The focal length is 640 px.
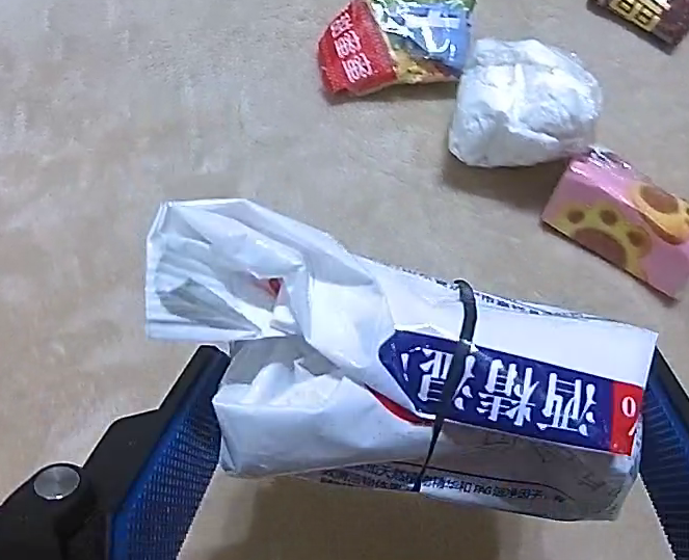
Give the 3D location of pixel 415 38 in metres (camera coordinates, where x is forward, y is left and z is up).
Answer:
(0.246, -0.027, 0.097)

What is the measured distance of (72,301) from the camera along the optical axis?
8.36 inches

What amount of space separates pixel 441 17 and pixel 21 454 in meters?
0.23

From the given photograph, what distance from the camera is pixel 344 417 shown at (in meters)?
0.09

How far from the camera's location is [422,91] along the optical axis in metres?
0.26

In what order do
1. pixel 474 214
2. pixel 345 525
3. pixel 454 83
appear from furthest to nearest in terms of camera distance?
pixel 454 83, pixel 474 214, pixel 345 525

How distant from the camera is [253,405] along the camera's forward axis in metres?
0.09

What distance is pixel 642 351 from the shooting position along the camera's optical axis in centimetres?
8.8

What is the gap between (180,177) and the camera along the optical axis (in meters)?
0.24

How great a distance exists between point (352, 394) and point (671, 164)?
22.1 centimetres

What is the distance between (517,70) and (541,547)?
16.3 cm

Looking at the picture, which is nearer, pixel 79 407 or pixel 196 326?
pixel 196 326

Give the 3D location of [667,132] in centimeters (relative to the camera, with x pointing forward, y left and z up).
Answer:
(25.4, -14.3, 6.3)

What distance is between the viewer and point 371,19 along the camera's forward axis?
249mm

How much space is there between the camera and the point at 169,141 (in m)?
0.25

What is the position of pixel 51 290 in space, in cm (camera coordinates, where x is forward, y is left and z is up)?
(21.4, 10.5, -0.6)

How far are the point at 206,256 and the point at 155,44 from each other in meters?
0.22

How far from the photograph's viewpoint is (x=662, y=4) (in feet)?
0.88

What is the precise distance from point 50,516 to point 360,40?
223 millimetres

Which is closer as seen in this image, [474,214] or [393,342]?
[393,342]

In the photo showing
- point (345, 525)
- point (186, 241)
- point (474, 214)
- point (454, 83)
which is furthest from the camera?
point (454, 83)

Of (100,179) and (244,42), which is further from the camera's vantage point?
(244,42)

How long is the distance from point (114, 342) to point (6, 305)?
0.152 ft
